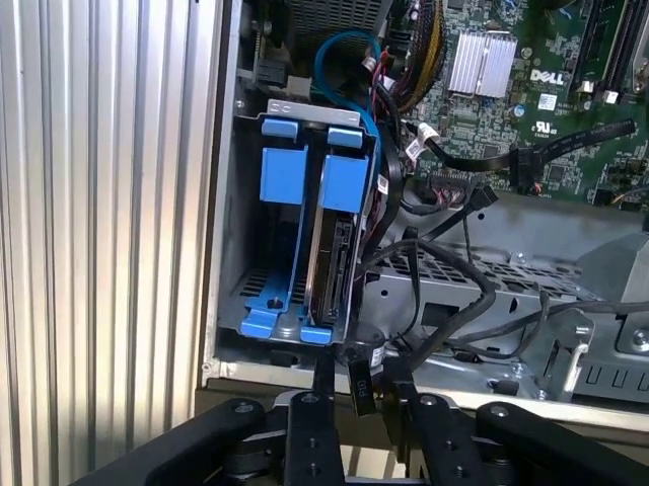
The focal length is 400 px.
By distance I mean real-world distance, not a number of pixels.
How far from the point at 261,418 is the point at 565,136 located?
13.09 inches

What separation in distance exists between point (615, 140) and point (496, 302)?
0.180 meters

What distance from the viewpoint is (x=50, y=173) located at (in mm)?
349

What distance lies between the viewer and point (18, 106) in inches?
13.16

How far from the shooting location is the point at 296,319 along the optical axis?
234 mm

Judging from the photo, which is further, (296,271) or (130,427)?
(130,427)

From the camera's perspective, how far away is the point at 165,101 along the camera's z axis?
1.091 ft

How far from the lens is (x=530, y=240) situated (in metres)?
0.354

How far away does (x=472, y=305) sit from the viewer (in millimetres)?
269

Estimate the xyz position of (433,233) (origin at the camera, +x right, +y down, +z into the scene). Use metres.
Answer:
(0.090, -0.012, 0.332)

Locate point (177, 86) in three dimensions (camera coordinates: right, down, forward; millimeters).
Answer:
(-122, -133, 330)

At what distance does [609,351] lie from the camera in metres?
0.277

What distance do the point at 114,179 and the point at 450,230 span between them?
0.973ft

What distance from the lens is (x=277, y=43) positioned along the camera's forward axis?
0.209 meters

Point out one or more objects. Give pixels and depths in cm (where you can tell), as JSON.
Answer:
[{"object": "tag", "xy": [359, 378]}, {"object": "disk", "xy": [331, 264], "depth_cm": 21.1}, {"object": "blue cable", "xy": [318, 66]}]

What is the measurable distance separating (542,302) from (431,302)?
6.8cm

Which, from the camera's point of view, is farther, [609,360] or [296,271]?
[609,360]

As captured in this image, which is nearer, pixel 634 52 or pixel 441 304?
pixel 441 304
